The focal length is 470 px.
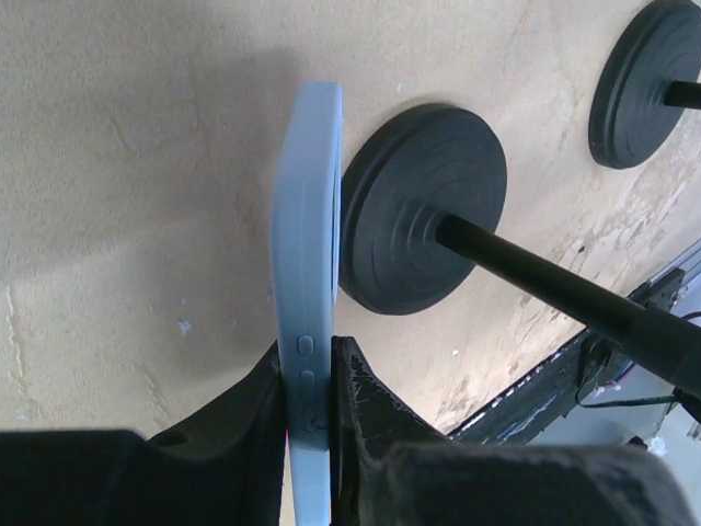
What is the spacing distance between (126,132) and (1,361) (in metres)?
0.090

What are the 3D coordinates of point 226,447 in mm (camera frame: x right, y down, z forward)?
(-18, 26, 66)

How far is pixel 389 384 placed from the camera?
0.311 m

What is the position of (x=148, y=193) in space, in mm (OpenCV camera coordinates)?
(-71, -24, 164)

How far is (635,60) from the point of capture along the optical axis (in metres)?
0.290

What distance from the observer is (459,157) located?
8.83 inches

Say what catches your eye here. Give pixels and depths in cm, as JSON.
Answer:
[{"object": "table", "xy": [71, 164], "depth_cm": 14.6}]

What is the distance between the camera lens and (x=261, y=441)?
0.260 feet

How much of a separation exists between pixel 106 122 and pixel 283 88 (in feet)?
0.208

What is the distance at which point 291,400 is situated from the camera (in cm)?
10.9

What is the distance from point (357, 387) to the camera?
10.1cm

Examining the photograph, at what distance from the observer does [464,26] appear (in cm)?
21.7

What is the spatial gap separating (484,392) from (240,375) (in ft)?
0.832

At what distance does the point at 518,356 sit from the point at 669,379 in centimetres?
26.7

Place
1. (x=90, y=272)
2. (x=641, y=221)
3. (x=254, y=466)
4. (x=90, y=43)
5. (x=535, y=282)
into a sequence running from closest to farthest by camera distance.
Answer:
1. (x=254, y=466)
2. (x=90, y=43)
3. (x=90, y=272)
4. (x=535, y=282)
5. (x=641, y=221)

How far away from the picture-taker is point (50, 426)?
18.0 cm

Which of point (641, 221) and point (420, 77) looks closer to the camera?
point (420, 77)

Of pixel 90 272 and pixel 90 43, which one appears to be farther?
pixel 90 272
